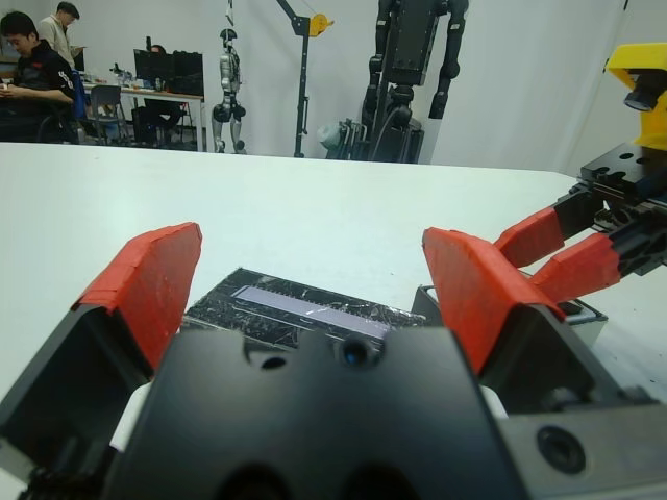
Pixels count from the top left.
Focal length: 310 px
Query: closer one? pixel (384, 138) / pixel (307, 298)
Result: pixel (307, 298)
Query: how far away is pixel (533, 149) from the camera in this shot
Report lengths in meters. A rough figure will do. Number only.
Result: 1.8
Query: What's the distance between pixel (384, 138) and pixel (548, 163) in meters? A rough figure will do. Number only.
Result: 1.4
Query: Let me know the depth of pixel (554, 31). Report lengths in meters. A rough figure will do. Number only.
Result: 1.6
Query: Which is further into the scene, pixel (245, 32) or pixel (361, 290)?
Result: pixel (245, 32)
Query: From this vantage point, how far off is pixel (548, 163) in meters? A rough figure will do. Number only.
Result: 1.9
